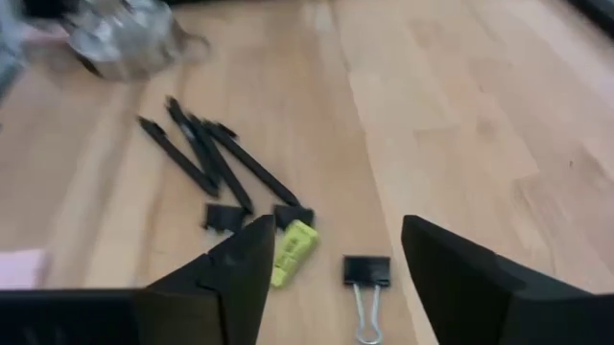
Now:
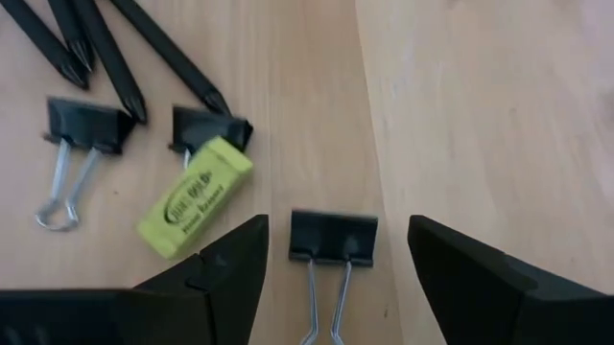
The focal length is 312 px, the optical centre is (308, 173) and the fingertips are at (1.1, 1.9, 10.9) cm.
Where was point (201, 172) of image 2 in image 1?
[291, 239]
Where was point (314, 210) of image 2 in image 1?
[354, 255]
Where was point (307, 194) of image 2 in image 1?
[349, 247]
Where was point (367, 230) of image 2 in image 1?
[384, 263]
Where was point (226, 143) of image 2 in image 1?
[302, 222]
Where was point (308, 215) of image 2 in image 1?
[351, 257]
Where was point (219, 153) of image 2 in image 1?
[300, 228]
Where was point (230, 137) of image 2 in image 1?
[303, 219]
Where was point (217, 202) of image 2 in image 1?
[301, 254]
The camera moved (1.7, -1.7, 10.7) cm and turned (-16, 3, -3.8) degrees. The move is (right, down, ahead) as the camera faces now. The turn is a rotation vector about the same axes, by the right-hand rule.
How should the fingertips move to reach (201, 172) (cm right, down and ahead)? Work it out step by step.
Match in image 1: (291, 239)
Lens distortion: small
Without the rotation = (291, 239) rotated by (16, -3, 3.8) degrees = (274, 149)
Shift in x = 274 − 201 = 73 px
Pixels from centre = 274 − 308 = -34 px
Depth = (focal length × move right − pixels from centre × move ahead) / shift = (312 × 1.7 − (-34) × 10.7) / 73 = (530.4 − (-363.8)) / 73 = 894.2 / 73 = 12.2 cm
Right of the camera = (x − centre x) × depth / focal length = (201 − 308) × 12.2 / 312 = -4.2 cm
Down from the camera = (y − centre y) × depth / focal length = (172 − 173) × 12.2 / 312 = 0.0 cm
From the fingertips = (right, down, depth) − fingertips = (-4.2, 0.0, 12.2) − (1.1, 1.9, 10.9) = (-5.3, -1.9, 1.3) cm
Between the fingers? no
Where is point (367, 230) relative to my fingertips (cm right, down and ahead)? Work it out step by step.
Match in image 1: (384, 263)
Lens distortion: small
Without the rotation = (384, 263) rotated by (16, -3, 3.8) degrees = (361, 177)
Shift in y = 177 − 230 = -53 px
Pixels from centre = 177 − 173 = 4 px
Depth = (focal length × move down − pixels from centre × move ahead) / shift = (312 × (-1.7) − 4 × 10.7) / (-53) = (-530.4 − 42.8) / (-53) = -573.2 / (-53) = 10.8 cm
Right of the camera = (x − centre x) × depth / focal length = (367 − 308) × 10.8 / 312 = 2.0 cm
Down from the camera = (y − centre y) × depth / focal length = (230 − 173) × 10.8 / 312 = 2.0 cm
From the fingertips = (right, down, depth) − fingertips = (2.0, 2.0, 10.8) − (1.1, 1.9, 10.9) = (0.9, 0.1, -0.1) cm
Between the fingers? yes
